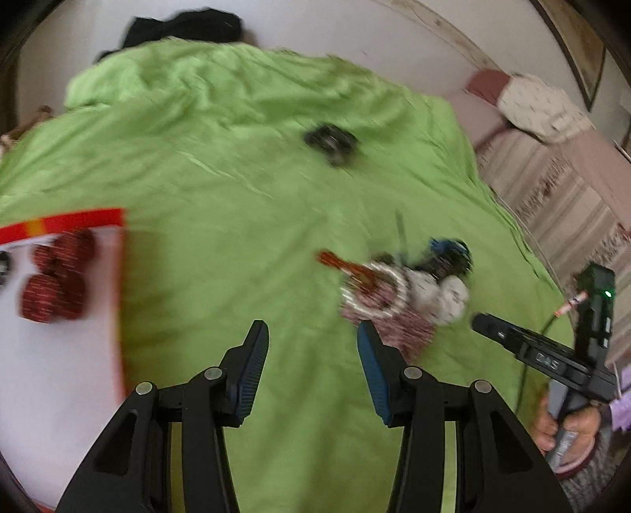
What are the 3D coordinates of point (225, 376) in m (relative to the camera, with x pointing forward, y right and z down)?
(0.074, -0.031, 0.039)

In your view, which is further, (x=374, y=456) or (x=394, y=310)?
(x=394, y=310)

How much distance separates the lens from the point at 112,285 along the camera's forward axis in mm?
151

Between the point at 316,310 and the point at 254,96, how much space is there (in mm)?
427

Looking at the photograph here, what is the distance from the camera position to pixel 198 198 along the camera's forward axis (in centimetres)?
25.3

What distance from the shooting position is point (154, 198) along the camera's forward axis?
0.23 metres

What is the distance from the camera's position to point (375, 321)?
0.20m

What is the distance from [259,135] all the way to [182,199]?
21.1 cm

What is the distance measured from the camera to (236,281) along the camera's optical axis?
201 millimetres

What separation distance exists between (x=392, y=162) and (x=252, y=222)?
0.39 metres

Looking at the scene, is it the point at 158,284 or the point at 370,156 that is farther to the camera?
the point at 370,156

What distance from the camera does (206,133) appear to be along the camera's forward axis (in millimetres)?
365

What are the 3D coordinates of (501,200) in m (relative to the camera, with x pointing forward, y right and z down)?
(0.552, 0.565, -0.193)

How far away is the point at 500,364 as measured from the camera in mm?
227

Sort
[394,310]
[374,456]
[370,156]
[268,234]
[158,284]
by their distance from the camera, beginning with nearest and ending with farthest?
[374,456], [158,284], [394,310], [268,234], [370,156]

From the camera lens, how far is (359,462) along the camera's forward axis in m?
0.13

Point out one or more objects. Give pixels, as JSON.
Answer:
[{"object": "dark red scrunchie", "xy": [55, 276]}]

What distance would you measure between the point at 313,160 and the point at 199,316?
1.067 feet
